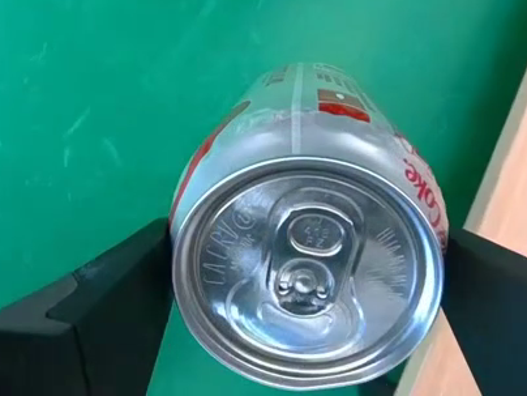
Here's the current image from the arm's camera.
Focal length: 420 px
Operator: What's the actual width across the tall can?
Robot: 65 millimetres
